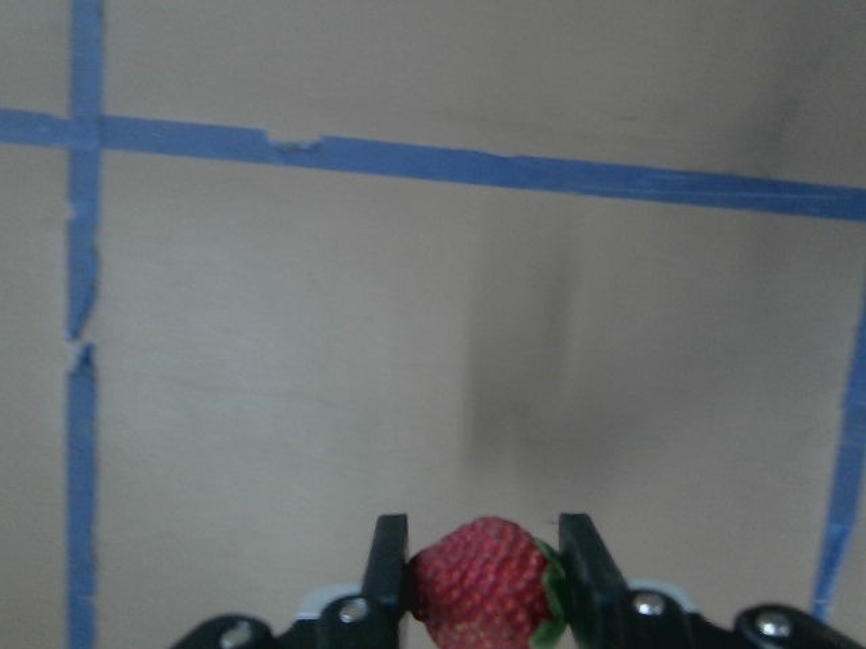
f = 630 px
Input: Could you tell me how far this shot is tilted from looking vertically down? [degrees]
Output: Roughly 7 degrees.
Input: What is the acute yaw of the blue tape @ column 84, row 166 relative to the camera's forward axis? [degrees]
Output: Roughly 0 degrees.
